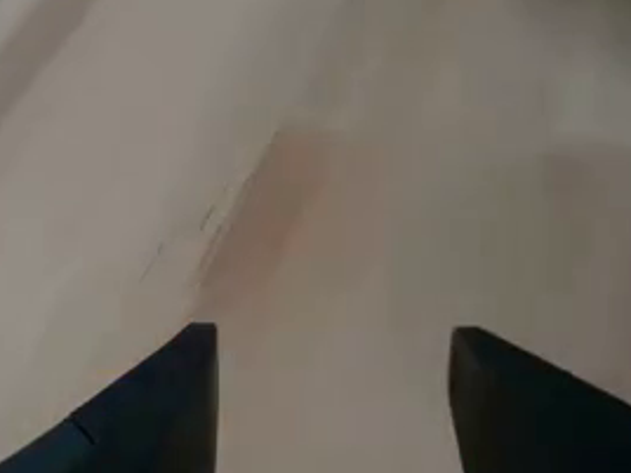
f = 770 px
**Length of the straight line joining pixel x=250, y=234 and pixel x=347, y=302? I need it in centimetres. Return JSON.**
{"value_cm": 4.2}

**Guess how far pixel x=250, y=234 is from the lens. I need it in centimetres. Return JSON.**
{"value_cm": 25.3}

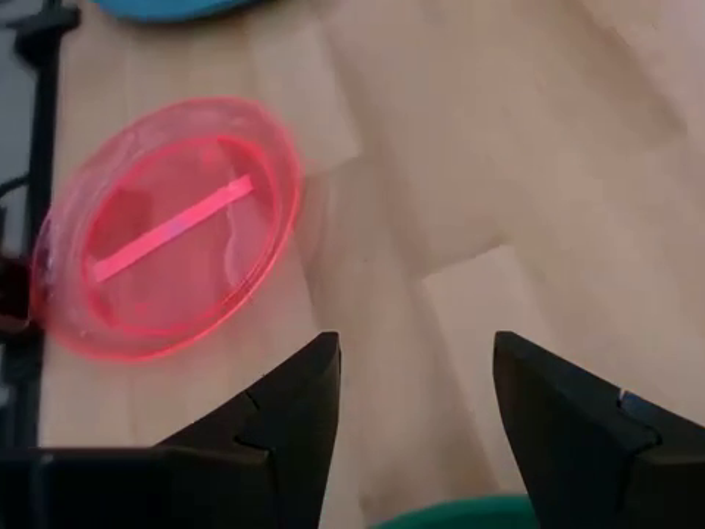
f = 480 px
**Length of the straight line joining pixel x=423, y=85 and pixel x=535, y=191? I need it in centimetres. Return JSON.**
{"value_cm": 9.1}

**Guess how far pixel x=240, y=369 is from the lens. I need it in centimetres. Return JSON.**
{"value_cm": 22.1}

